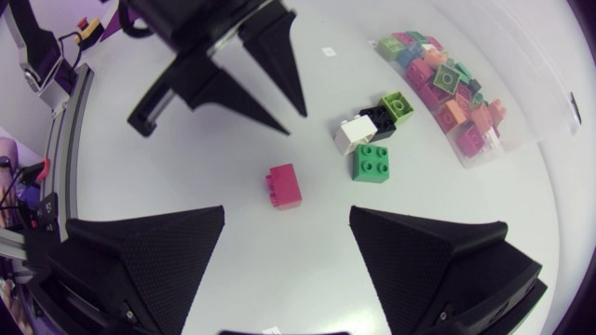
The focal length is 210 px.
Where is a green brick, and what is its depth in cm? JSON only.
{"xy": [374, 160], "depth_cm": 18.7}
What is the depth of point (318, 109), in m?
0.230
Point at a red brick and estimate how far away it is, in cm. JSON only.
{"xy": [283, 186], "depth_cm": 16.5}
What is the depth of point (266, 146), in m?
0.212
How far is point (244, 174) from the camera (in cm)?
20.1
